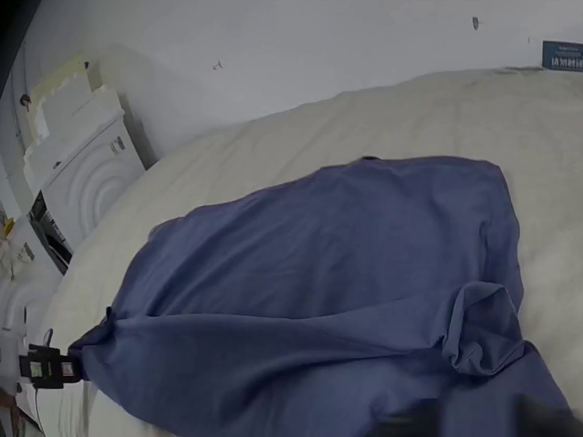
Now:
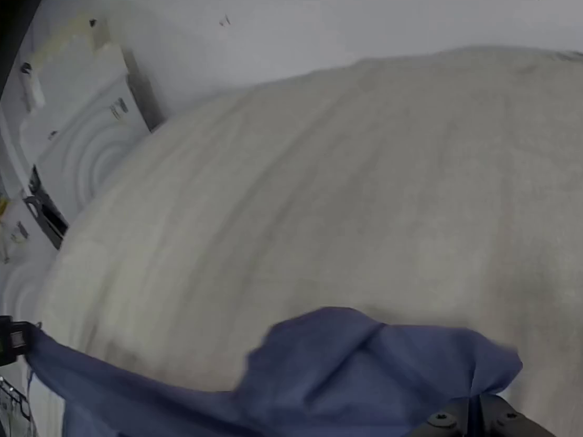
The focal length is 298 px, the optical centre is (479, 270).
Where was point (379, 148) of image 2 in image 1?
[370, 139]
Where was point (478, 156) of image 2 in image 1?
[436, 134]
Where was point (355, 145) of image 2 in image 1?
[352, 140]
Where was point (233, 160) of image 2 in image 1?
[253, 162]
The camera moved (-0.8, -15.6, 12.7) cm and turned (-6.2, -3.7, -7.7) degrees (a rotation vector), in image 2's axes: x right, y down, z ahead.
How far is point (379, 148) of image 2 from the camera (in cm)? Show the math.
Match in image 1: (370, 139)
Lens distortion: too large to triangulate
Estimated depth ≈ 32.4 cm
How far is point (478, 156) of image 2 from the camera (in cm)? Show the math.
Match in image 1: (436, 134)
Lens distortion: too large to triangulate
Estimated depth ≈ 30.8 cm
